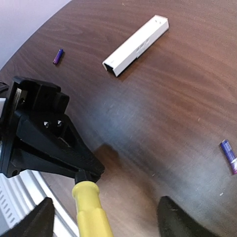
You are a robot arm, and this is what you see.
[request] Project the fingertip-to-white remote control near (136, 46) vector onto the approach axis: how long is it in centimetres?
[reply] 22.1
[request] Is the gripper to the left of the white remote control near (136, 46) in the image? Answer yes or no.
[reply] yes
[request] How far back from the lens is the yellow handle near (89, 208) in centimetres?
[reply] 8.5
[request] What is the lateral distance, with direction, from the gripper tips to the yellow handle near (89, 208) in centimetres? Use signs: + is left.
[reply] 1.0
